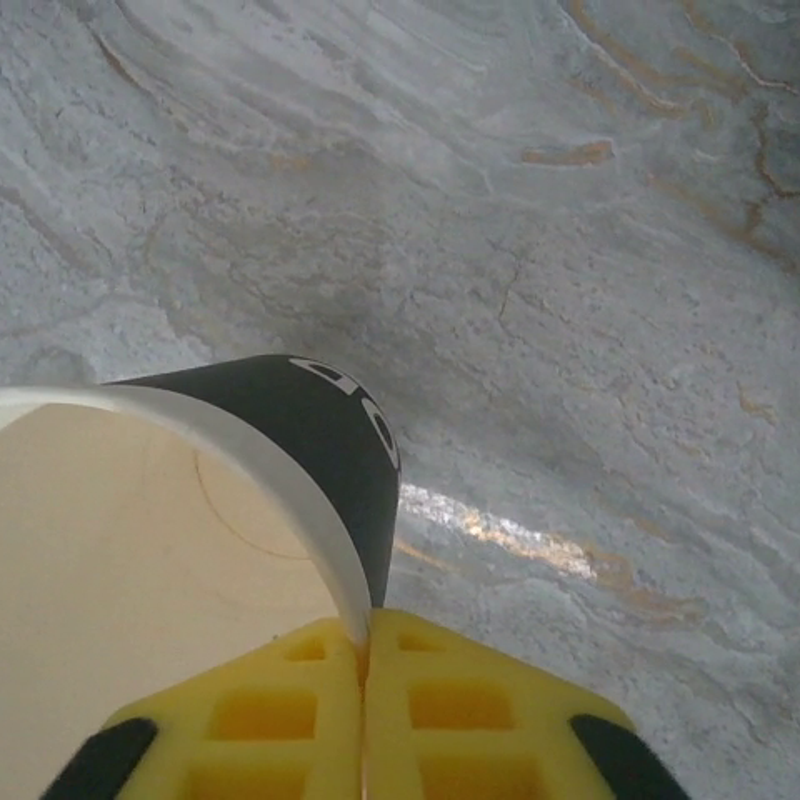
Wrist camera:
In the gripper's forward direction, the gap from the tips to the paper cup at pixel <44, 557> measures 3.3 cm.
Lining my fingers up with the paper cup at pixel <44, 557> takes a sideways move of 6.3 cm to the left.
